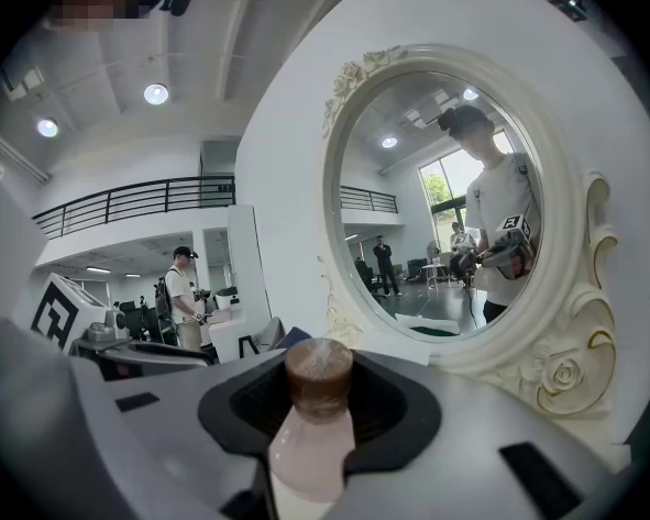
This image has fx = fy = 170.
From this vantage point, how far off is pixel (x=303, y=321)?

Around 83.2 cm.

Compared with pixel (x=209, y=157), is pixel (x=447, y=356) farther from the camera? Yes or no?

no

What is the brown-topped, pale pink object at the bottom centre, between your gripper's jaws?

It looks like a pale pink bottle or container with a brown top.

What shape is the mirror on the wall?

Oval

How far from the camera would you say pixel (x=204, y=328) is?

The camera is 211.5 cm from pixel (x=204, y=328).

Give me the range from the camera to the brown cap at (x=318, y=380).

7.1 cm.

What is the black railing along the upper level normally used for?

Keeping people from falling

